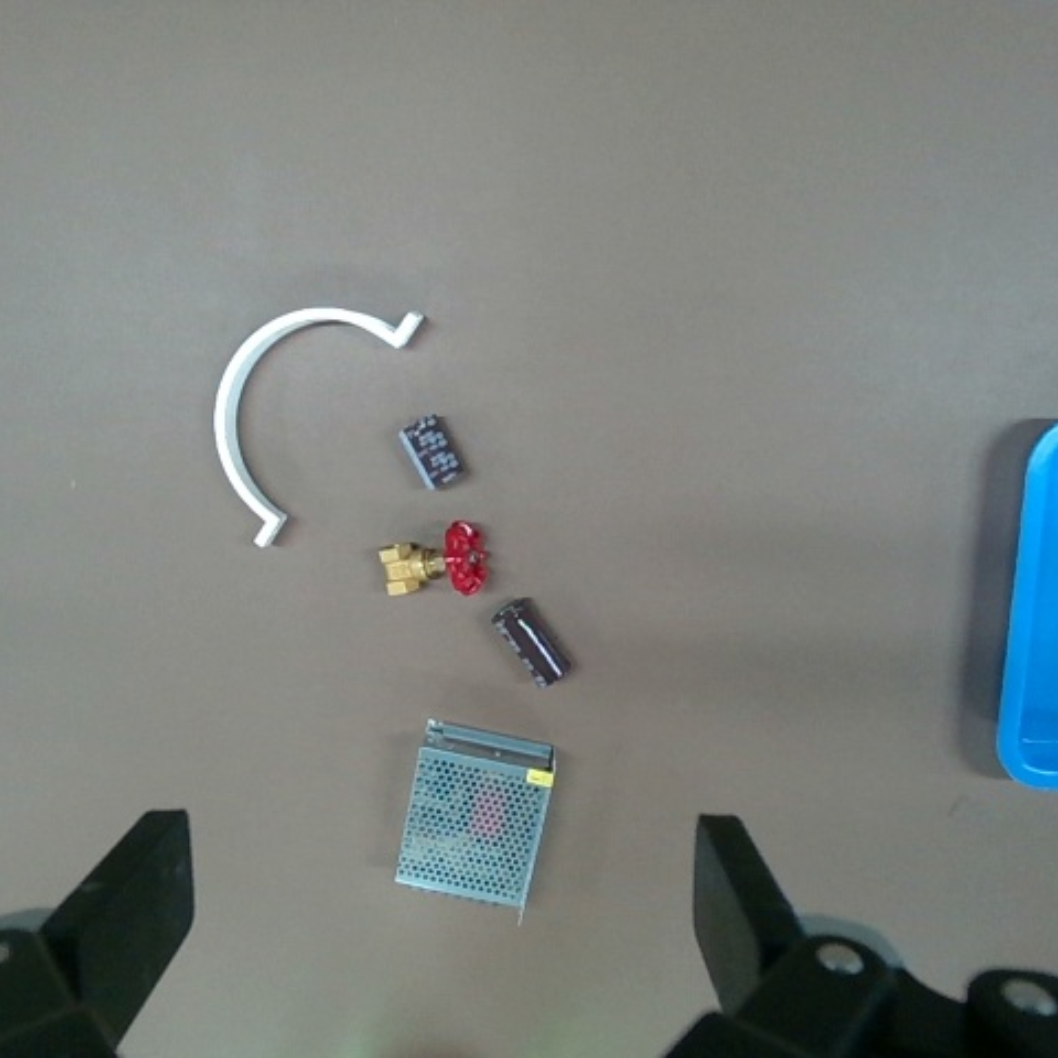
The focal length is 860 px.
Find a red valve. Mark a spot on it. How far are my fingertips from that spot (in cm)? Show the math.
Where the fingertips would meet: at (442, 861), depth ≈ 16.4 cm
Red valve: at (468, 560), depth ≈ 58.6 cm
Forward = object depth − fingertip depth = 58.6 − 16.4 = 42.2 cm
Right of the fingertips ≈ -0.9 cm
Down from the fingertips ≈ -4.7 cm
Total distance = √(forward² + right² + down²) = √(42.2² + (-0.9)² + (-4.7)²) = 42.5 cm
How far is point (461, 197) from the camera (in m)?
0.591
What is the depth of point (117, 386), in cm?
62.3
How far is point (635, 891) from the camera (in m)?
0.663
